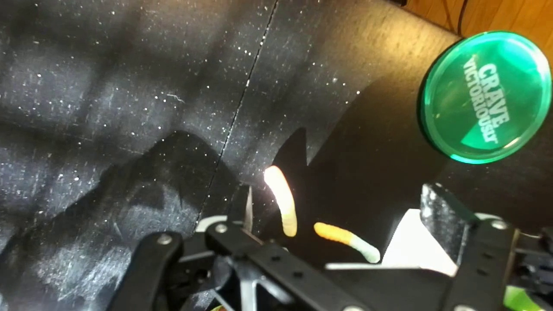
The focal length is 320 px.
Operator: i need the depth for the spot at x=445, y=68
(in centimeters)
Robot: I'd say 20.5 cm.
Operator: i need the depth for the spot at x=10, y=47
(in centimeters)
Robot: I'd say 19.5 cm.
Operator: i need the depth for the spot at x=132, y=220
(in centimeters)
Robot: I'd say 22.7 cm.
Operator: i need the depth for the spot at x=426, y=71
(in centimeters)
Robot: I'd say 21.0 cm.
